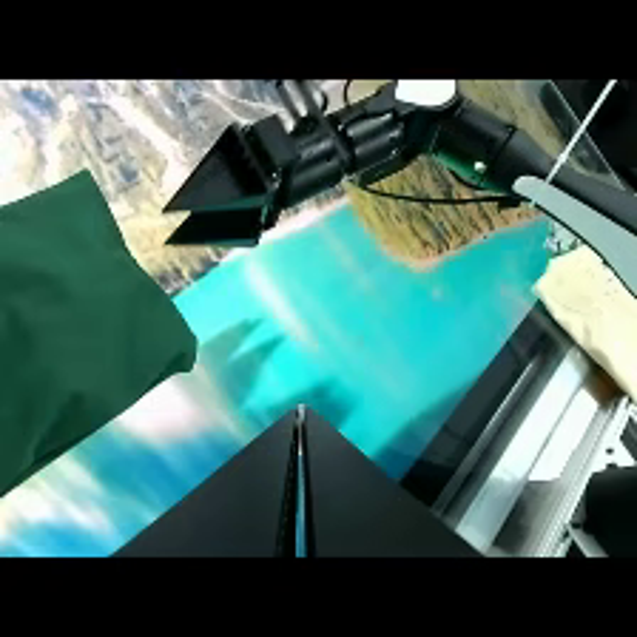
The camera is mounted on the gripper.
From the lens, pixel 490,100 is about 38.6 in away.
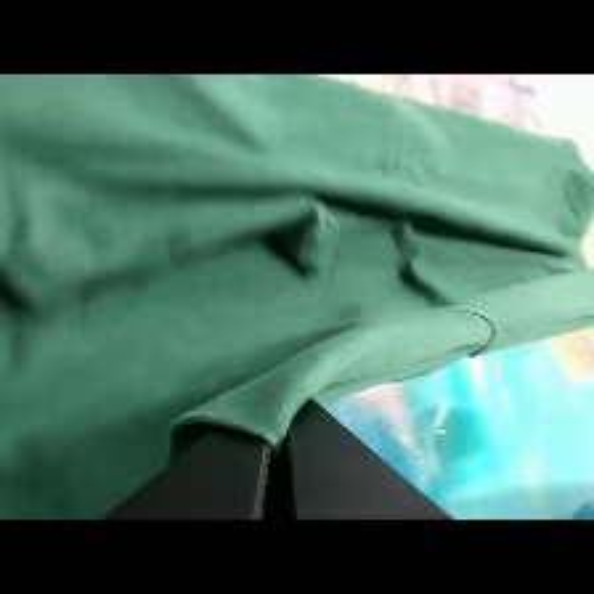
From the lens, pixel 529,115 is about 27.5 in away.
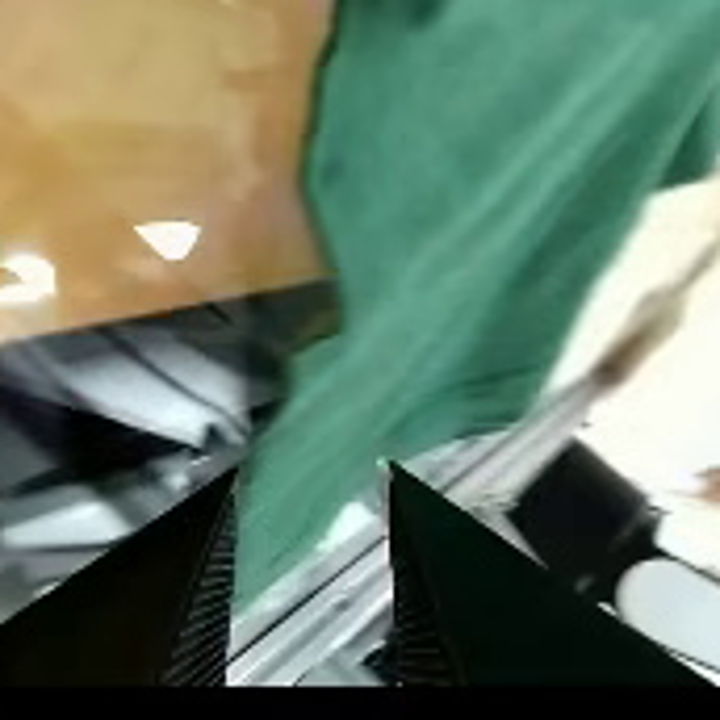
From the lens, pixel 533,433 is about 25.4 in away.
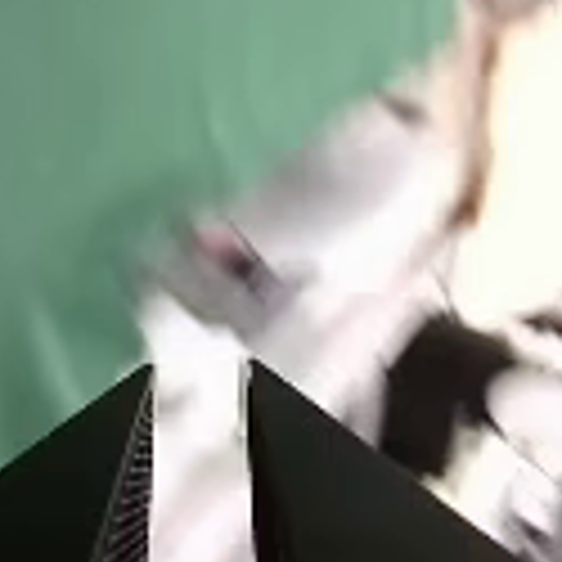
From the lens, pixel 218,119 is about 21.7 in away.
